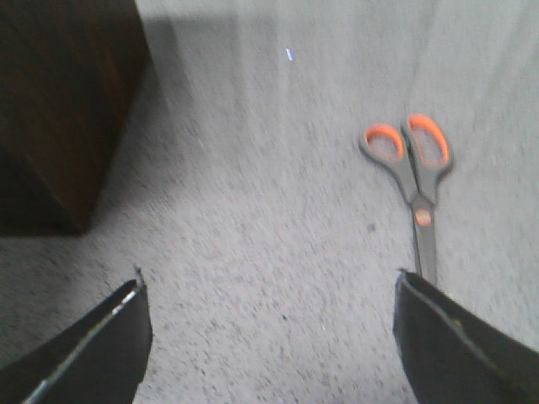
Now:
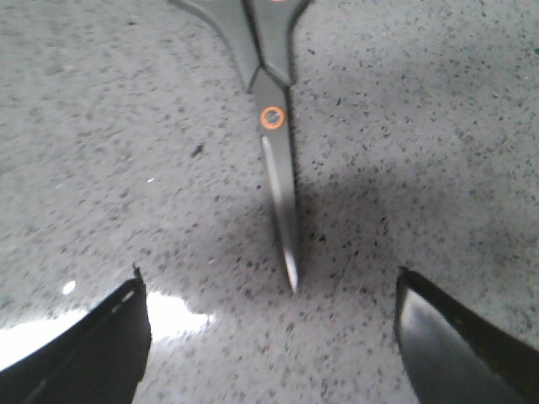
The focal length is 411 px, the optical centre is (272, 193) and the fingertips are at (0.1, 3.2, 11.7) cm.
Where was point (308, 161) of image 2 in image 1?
[443, 247]
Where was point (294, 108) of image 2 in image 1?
[436, 219]
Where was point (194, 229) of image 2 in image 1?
[362, 267]
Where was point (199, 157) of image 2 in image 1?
[371, 231]
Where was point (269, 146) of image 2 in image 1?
[420, 233]
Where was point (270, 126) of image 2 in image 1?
[422, 222]
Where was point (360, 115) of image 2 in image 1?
[479, 232]
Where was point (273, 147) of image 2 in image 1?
[422, 234]
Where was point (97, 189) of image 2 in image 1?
[307, 232]
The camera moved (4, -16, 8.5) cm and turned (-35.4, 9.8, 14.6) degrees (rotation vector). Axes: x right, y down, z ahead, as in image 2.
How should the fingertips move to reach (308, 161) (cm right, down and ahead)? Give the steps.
Match in image 1: (443, 247)
Lens distortion: small
Without the rotation = (443, 247) rotated by (35.4, -9.8, -14.6) degrees = (357, -61)
Shift in y = -61 - 161 = -222 px
Pixels from centre = -61 - 193 = -254 px
Depth = (focal length * move down - pixels from centre * move ahead) / shift = (411 * (-16) - (-254) * 8.5) / (-222) = (-6576 - (-2159)) / (-222) = -4417 / (-222) = 19.9 cm
Right of the camera = (x - centre x) * depth / focal length = (308 - 272) * 19.9 / 411 = 1.7 cm
Down from the camera = (y - centre y) * depth / focal length = (161 - 193) * 19.9 / 411 = -1.5 cm
From the fingertips = (right, down, depth) - fingertips = (1.7, -1.5, 19.9) - (0.1, 3.2, 11.7) = (1.6, -4.7, 8.2) cm
Between the fingers? no
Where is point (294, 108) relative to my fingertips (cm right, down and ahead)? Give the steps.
Match in image 1: (436, 219)
Lens distortion: small
Without the rotation = (436, 219) rotated by (35.4, -9.8, -14.6) degrees = (347, -96)
Shift in y = -96 - 108 = -204 px
Pixels from centre = -96 - 193 = -289 px
Depth = (focal length * move down - pixels from centre * move ahead) / shift = (411 * (-16) - (-289) * 8.5) / (-204) = (-6576 - (-2456.5)) / (-204) = -4119.5 / (-204) = 20.2 cm
Right of the camera = (x - centre x) * depth / focal length = (294 - 272) * 20.2 / 411 = 1.1 cm
Down from the camera = (y - centre y) * depth / focal length = (108 - 193) * 20.2 / 411 = -4.2 cm
From the fingertips = (right, down, depth) - fingertips = (1.1, -4.2, 20.2) - (0.1, 3.2, 11.7) = (1.0, -7.4, 8.5) cm
Between the fingers? no
